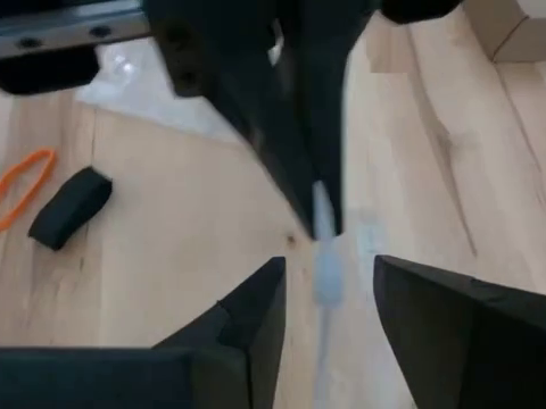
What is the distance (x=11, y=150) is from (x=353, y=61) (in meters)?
0.283

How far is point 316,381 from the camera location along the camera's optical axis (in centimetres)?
23.3

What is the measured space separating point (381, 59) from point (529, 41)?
0.137 metres

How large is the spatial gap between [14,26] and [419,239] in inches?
10.19

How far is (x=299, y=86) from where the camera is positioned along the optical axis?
0.379ft

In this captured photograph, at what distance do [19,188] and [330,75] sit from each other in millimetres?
250

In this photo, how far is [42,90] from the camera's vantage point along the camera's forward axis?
5.48 inches

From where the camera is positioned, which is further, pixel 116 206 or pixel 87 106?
pixel 87 106

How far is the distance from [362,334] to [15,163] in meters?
0.274

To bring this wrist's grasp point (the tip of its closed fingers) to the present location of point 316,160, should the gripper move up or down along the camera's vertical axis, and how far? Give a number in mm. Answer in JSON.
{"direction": "up", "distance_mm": 33}

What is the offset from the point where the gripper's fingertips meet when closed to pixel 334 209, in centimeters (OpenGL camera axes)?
(0.2, 1.7, -0.7)

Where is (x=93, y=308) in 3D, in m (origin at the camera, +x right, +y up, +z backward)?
(-0.114, -0.067, -0.241)

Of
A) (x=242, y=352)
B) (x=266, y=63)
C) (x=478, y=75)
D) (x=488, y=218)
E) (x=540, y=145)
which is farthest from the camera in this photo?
(x=478, y=75)

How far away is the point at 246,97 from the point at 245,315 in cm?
6.4

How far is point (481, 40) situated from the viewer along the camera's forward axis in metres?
0.348

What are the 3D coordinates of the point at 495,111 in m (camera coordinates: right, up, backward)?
(0.204, 0.085, -0.323)

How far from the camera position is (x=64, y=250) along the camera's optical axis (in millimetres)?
253

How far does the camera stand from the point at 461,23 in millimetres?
361

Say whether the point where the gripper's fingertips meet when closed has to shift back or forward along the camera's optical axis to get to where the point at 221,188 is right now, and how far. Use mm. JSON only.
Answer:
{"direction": "forward", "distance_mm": 169}

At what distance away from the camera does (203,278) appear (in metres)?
0.252

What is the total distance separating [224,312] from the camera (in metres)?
0.072

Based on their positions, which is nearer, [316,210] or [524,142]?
[316,210]

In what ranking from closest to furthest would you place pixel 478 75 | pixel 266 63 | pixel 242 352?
pixel 242 352 < pixel 266 63 < pixel 478 75

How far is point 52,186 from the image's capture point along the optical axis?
0.884 ft

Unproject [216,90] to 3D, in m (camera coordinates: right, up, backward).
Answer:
(-0.020, 0.042, -0.137)

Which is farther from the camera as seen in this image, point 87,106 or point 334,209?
point 87,106

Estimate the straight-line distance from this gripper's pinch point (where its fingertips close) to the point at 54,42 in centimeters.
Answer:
10.9
